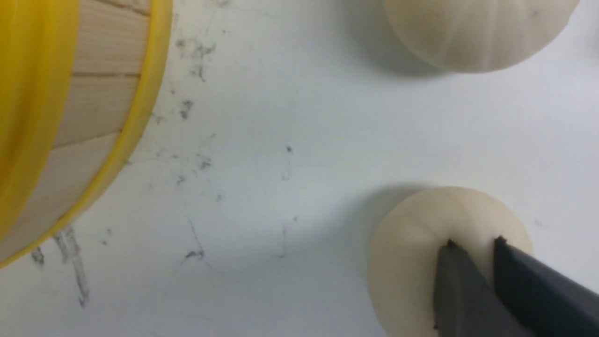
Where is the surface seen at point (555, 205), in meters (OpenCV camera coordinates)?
(0.082, 0.010, 0.142)

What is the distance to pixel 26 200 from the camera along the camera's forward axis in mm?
97

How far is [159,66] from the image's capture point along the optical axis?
137 mm

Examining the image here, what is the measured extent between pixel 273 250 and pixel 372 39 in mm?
80

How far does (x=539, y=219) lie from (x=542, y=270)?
0.190 ft

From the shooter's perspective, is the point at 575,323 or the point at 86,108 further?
the point at 86,108

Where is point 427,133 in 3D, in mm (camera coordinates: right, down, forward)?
(39, -14, 141)

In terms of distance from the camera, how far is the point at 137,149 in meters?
0.150

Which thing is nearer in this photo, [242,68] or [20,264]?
[242,68]

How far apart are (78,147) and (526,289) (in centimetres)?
11.0

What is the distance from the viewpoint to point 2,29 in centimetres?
7.8

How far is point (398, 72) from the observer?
13.7 centimetres

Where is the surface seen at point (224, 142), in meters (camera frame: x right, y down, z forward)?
(-0.029, -0.012, 0.147)

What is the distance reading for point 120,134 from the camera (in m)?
0.132

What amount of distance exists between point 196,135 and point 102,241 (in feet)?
0.179

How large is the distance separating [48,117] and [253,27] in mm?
71

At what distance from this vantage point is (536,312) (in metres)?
0.085

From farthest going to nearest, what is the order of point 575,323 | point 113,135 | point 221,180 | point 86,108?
point 221,180 → point 113,135 → point 86,108 → point 575,323

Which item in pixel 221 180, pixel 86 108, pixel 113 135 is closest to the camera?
pixel 86 108

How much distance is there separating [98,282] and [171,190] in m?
0.047

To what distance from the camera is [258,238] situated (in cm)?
15.3

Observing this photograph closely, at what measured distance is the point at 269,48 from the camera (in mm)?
140

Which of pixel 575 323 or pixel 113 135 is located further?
pixel 113 135
